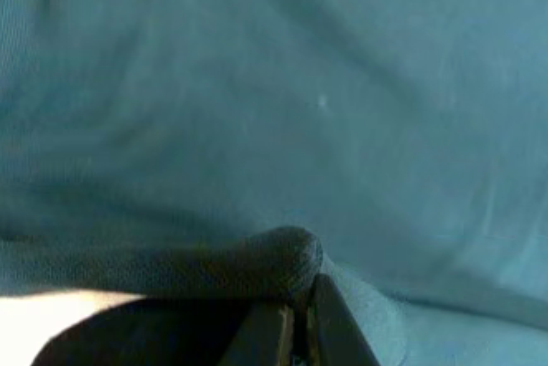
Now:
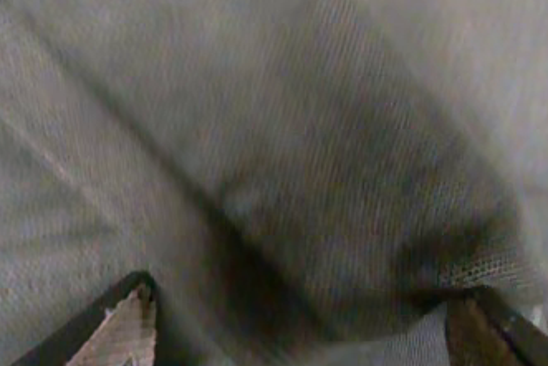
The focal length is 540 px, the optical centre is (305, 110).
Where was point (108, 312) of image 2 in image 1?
on the gripper
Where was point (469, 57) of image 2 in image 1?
[418, 70]
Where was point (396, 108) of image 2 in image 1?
[389, 80]
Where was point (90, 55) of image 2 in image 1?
[297, 22]
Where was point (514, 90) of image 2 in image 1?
[433, 92]
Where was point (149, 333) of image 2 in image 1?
on the gripper
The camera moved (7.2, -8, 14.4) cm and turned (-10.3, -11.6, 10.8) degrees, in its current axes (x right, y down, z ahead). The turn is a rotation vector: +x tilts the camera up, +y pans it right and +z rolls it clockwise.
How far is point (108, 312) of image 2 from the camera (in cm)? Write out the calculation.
In image 1: it moves with the camera, so can't triangulate
Estimated depth ≈ 7.7 cm
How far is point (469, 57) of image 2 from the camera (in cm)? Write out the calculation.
In image 1: (418, 70)
Lens distortion: small
Without the rotation = (418, 70) rotated by (10.3, 11.6, -10.8) degrees = (524, -70)
Shift in y = -70 - 57 = -127 px
Pixels from centre = -70 - 110 = -180 px
Depth = (focal length · move down - pixels from centre · move ahead) / shift = (540 · (-8) - (-180) · 14.4) / (-127) = (-4320 - (-2592)) / (-127) = -1728 / (-127) = 13.6 cm
